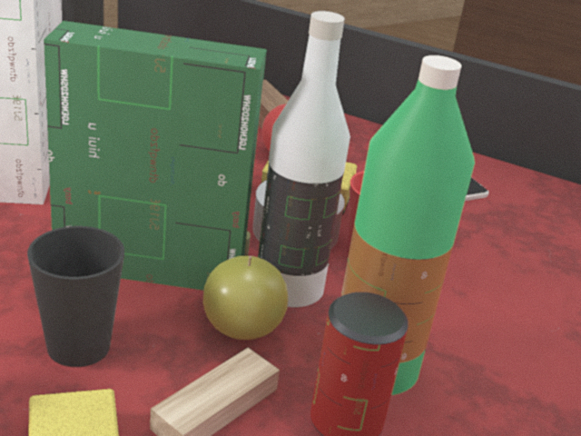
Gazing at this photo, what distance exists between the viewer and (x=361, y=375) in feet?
2.151

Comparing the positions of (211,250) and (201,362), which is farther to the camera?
(211,250)

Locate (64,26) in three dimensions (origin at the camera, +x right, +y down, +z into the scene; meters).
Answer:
(-0.212, -0.179, 0.766)

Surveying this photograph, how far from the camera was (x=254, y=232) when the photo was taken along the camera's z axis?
3.181ft

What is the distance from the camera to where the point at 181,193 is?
80.6 cm

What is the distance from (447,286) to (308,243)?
0.651ft

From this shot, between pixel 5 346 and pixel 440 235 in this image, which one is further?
pixel 5 346

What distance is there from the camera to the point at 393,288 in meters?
0.697

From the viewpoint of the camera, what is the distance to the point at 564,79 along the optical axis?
2796mm

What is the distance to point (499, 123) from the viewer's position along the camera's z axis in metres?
1.238

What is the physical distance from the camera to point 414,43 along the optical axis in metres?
1.257

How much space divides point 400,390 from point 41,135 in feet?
1.625

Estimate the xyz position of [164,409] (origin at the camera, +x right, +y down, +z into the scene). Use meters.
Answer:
(-0.105, 0.160, 0.682)

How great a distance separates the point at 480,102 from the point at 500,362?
53.0 cm

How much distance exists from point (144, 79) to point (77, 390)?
0.285 m

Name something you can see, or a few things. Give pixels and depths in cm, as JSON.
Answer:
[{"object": "block", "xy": [215, 397], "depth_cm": 70.0}]

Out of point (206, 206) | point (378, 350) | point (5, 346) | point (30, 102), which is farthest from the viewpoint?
point (30, 102)

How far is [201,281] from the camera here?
859 millimetres
